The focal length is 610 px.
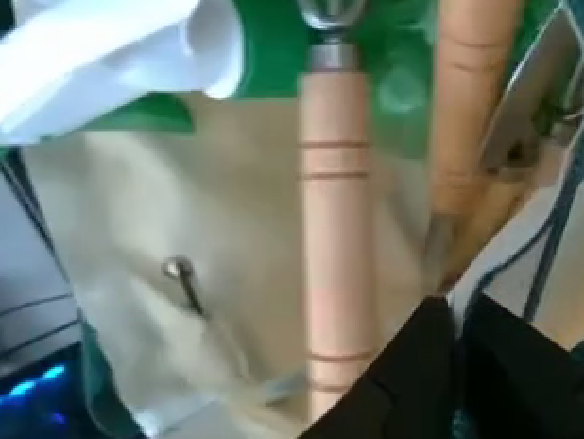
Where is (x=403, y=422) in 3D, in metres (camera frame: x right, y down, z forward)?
(0.012, 0.021, 0.062)

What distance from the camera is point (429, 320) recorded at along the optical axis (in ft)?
0.301

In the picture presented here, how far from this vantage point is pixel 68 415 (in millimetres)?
2411

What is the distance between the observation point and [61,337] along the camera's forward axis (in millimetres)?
2659

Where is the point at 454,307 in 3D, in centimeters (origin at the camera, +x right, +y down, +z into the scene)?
(2.6, 1.4, 9.7)

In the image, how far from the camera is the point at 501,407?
0.076 metres

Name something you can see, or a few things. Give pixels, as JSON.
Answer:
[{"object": "white nozzle", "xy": [106, 23]}]

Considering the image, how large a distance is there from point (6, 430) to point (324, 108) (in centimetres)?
249.3

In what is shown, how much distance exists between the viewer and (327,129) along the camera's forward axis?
14.2 centimetres

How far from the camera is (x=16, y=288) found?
2.802 meters

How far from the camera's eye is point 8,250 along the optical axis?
2.750 meters

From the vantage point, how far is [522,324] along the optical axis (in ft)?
0.286
